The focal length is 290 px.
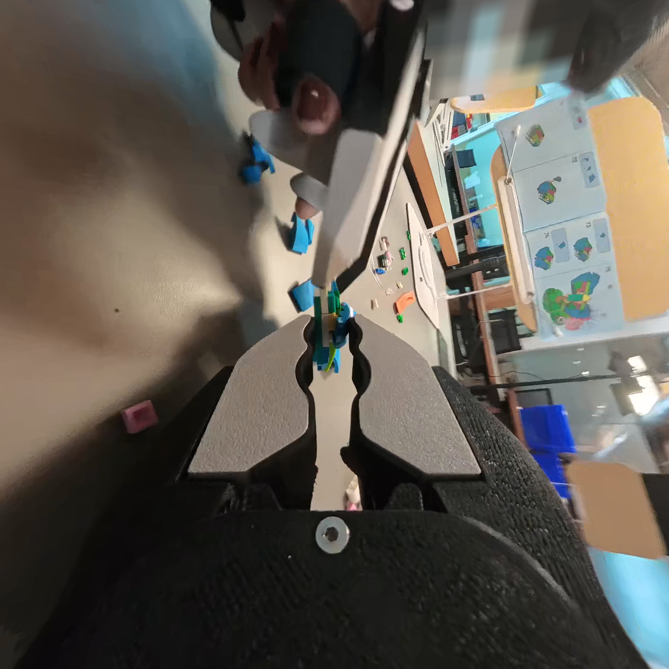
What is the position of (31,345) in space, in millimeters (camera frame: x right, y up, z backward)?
(-83, -3, -79)

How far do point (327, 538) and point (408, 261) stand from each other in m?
0.480

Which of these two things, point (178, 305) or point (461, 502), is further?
point (178, 305)

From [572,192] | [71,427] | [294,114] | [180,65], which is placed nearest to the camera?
[71,427]

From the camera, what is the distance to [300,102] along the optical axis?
102mm

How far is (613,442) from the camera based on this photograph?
3.006 metres

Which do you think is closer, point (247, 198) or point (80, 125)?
point (80, 125)

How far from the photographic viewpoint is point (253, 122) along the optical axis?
11.5cm

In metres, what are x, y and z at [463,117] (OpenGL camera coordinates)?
(2.189, 3.678, -4.854)

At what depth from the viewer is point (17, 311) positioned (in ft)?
0.255

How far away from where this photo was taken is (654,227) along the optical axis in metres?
0.449

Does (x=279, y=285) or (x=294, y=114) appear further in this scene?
(x=279, y=285)

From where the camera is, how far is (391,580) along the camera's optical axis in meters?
0.044

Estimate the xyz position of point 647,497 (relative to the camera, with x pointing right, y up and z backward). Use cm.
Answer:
(125.5, -65.1, -114.2)

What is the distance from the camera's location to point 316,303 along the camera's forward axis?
5.19 inches

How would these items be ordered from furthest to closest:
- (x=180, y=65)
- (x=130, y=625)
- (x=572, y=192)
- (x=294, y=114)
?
(x=572, y=192) > (x=180, y=65) > (x=294, y=114) > (x=130, y=625)

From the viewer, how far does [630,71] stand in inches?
172.30

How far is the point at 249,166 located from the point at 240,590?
0.194 meters

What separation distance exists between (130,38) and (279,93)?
73 mm

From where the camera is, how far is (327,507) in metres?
0.178

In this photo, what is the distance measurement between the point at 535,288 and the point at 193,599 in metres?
0.587

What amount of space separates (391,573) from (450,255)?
85.7cm

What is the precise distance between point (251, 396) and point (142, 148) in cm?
11.3
